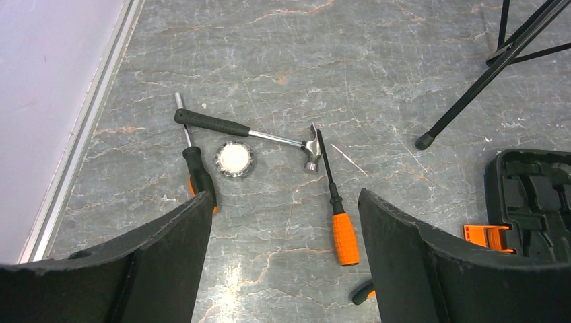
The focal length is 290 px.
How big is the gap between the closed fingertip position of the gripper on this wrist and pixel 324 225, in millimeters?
250

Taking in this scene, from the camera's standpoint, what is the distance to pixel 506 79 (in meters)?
0.485

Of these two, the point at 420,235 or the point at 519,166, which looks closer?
the point at 420,235

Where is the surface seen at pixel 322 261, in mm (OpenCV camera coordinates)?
(41, 125, 370)

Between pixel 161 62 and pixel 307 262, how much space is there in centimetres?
38.0

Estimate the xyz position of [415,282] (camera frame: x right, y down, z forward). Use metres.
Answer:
(0.036, 0.035, 0.084)

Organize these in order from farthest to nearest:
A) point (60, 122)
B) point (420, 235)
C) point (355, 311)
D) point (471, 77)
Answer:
1. point (471, 77)
2. point (60, 122)
3. point (355, 311)
4. point (420, 235)

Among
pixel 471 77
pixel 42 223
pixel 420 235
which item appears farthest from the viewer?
pixel 471 77

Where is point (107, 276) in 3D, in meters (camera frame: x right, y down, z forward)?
(-0.039, 0.024, 0.062)

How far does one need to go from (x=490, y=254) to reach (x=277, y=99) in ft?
1.323

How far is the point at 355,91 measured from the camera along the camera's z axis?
462mm

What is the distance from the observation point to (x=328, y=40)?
496mm

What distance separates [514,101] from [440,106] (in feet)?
0.422

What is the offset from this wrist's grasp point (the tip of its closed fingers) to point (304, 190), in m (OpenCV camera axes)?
(0.021, 0.019, 0.253)

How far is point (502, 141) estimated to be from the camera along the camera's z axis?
0.442 metres

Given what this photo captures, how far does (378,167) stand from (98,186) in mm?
387

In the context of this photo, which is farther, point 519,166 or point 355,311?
point 519,166

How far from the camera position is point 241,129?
409 millimetres

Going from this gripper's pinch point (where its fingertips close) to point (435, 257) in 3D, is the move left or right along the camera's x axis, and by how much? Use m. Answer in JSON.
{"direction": "right", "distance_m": 0.039}

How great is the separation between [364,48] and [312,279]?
0.377 metres

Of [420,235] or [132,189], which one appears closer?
[420,235]

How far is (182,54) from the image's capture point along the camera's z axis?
1.555 feet

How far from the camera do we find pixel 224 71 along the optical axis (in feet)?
1.526

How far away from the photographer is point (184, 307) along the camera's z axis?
0.354ft

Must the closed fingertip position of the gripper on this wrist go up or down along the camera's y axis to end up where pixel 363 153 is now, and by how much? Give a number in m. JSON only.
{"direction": "up", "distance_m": 0.032}

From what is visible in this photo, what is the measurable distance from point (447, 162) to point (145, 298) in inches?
17.38

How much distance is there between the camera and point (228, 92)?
45.2cm
